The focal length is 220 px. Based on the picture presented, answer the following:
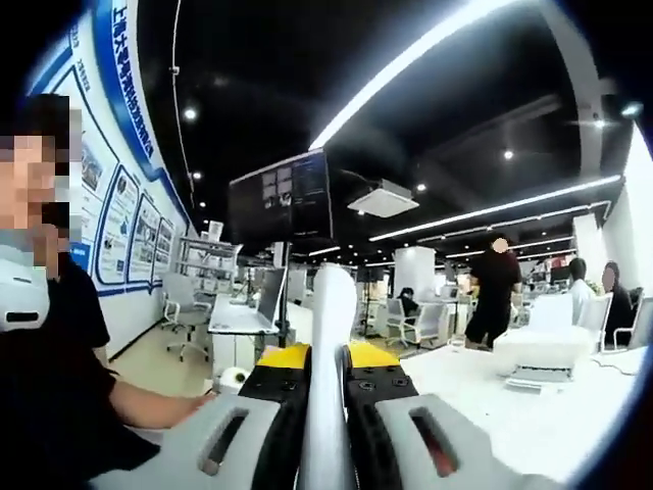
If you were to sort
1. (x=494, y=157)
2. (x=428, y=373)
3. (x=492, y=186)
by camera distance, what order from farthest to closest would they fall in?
(x=492, y=186), (x=494, y=157), (x=428, y=373)

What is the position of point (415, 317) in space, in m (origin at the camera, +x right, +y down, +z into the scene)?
(1.409, 1.109, 3.092)

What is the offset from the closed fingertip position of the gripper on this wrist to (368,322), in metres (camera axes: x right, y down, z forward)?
(0.960, 1.666, 4.622)

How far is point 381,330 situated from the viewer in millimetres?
4144

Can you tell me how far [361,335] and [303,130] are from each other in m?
3.960

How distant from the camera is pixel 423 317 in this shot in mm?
2618

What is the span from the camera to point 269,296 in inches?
34.32

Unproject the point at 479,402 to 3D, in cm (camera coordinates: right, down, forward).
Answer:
(41.4, 42.1, 35.7)

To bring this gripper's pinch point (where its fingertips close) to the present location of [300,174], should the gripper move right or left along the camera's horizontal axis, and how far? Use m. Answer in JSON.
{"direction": "left", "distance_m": 0.118}

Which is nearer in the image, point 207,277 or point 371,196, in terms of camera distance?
point 371,196

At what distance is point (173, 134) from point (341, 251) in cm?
455.2

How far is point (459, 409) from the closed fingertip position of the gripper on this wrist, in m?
0.538

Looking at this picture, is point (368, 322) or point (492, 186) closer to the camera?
point (492, 186)

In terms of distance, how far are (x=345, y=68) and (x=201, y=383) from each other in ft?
10.751

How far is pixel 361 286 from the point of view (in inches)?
196.93

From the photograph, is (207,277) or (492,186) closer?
(492,186)

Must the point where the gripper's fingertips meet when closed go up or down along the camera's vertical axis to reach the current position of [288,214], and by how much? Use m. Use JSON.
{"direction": "up", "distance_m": 0.192}

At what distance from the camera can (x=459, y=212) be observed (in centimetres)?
387.5

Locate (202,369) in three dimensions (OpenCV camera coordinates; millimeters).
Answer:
(-1346, 1306, 1768)

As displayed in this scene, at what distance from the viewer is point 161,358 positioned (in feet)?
5.364

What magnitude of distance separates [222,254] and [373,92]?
4670 millimetres

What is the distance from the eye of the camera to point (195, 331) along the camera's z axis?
2.409m

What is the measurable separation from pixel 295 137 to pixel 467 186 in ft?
9.463

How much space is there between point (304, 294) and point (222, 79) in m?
3.600

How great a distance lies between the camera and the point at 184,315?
211.1cm

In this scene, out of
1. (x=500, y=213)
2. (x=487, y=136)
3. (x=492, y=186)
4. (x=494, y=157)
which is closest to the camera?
(x=487, y=136)

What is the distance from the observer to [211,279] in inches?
175.98
